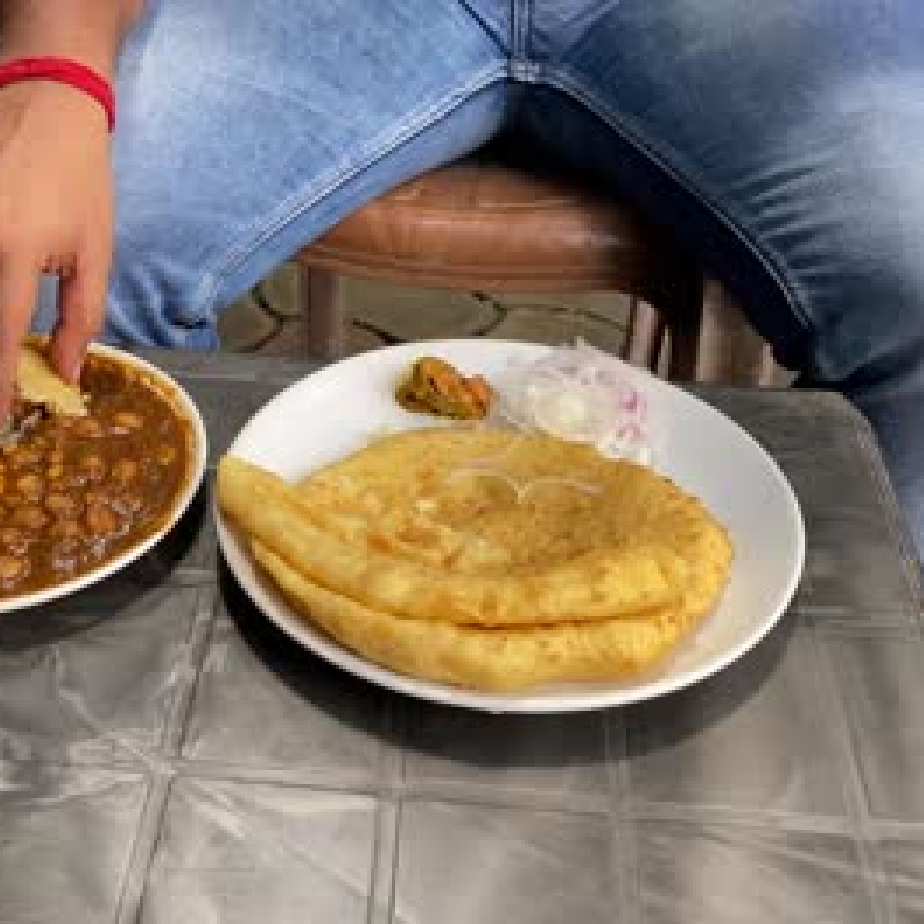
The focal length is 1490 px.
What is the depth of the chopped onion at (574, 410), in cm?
95.2
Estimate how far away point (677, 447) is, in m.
0.908
